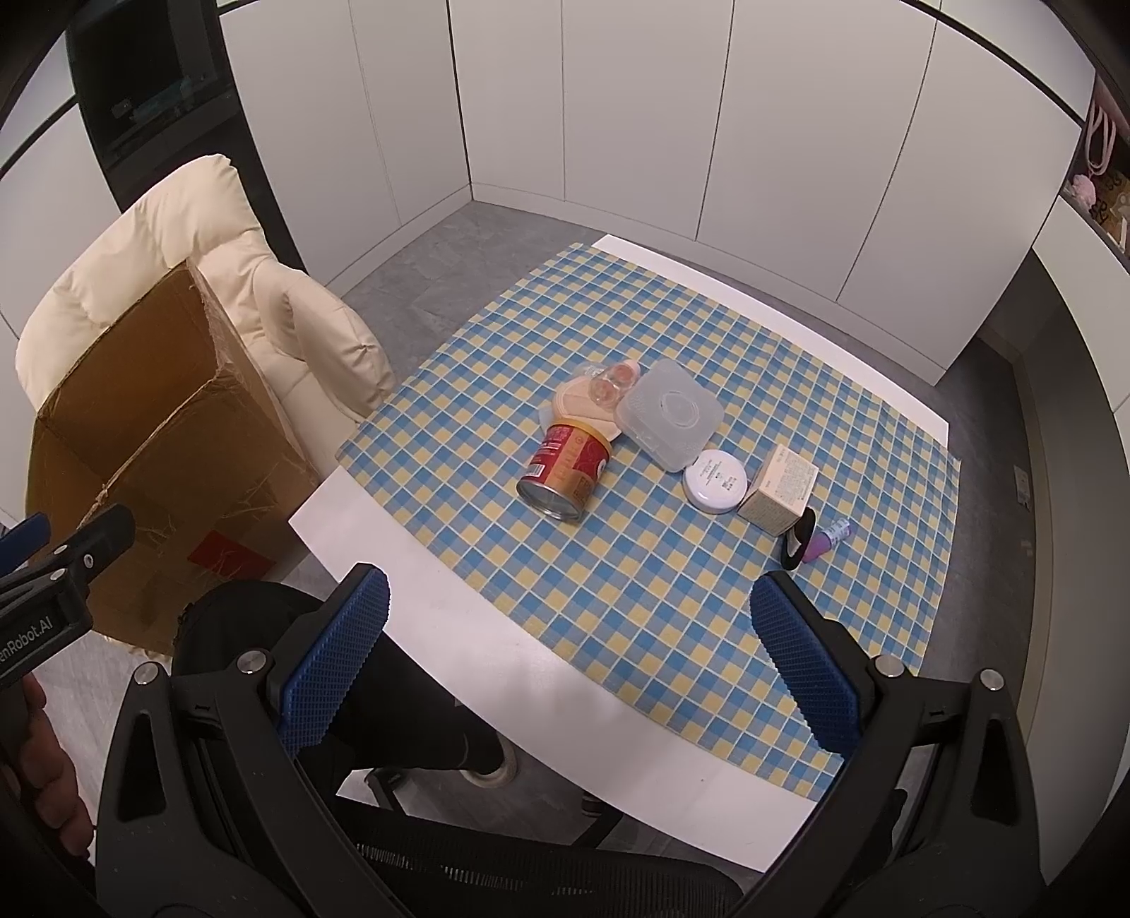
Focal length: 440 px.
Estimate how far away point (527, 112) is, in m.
1.085
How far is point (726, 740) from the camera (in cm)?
25.7
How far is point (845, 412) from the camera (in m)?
0.411
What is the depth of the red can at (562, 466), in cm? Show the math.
True span: about 5.1 cm
Edges: (536, 452), (595, 485)
Span in the image = sqrt((595 - 536)^2 + (485 - 452)^2) = 68 px
Distance = focal length * true span / span in the image = 440 * 5.1 / 68 = 33.0 cm
